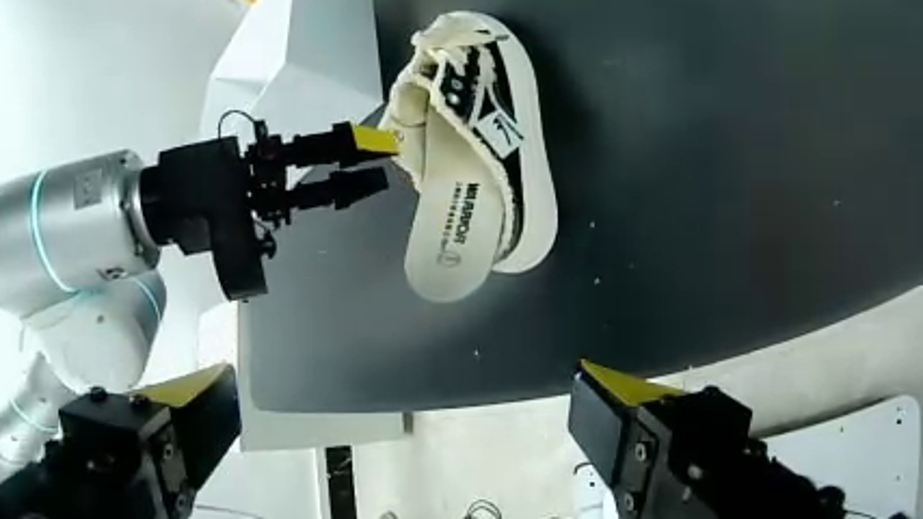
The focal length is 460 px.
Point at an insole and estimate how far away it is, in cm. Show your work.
Location: (455, 238)
Edges: (444, 301), (469, 147)
Size in pixels = sqrt((469 - 444)**2 + (301 - 147)**2) = 156 px
Real size ~ 11.1 cm
Distance from the camera = focal length * real size / size in pixels = 460 * 11.1 / 156 = 32.7 cm
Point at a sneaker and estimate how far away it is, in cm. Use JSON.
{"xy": [470, 74], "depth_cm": 33.2}
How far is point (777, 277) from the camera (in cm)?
20.3
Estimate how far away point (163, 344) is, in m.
1.35
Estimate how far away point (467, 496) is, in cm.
117.4
